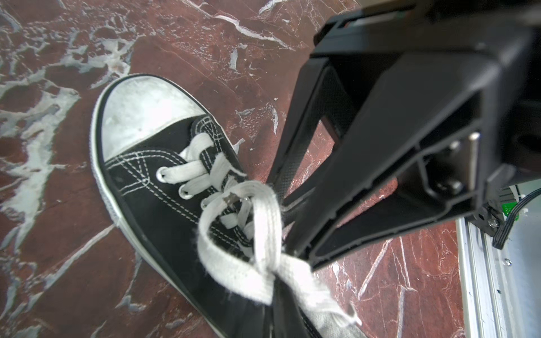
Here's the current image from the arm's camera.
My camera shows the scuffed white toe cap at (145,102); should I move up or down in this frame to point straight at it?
up
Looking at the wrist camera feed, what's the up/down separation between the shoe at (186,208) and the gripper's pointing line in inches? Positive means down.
-0.4
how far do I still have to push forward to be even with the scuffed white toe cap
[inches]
2.8
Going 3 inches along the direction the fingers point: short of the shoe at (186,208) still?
no
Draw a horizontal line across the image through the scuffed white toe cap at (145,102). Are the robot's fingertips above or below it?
below
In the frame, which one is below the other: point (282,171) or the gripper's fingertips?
the gripper's fingertips
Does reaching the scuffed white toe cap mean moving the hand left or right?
left
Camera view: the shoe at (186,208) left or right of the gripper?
left
